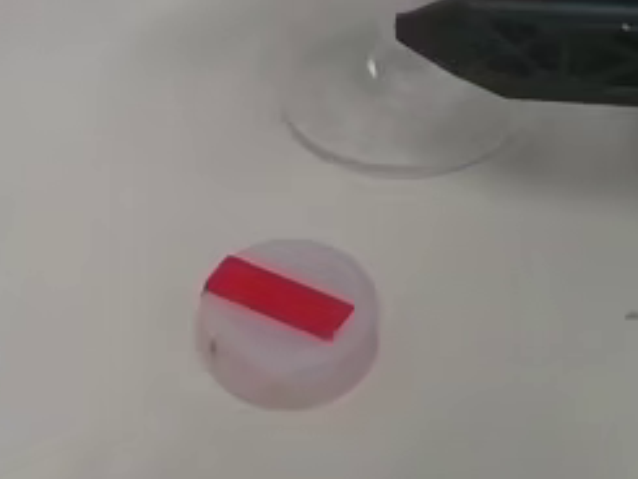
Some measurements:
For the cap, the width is 3.7 cm.
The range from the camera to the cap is 20.6 cm.
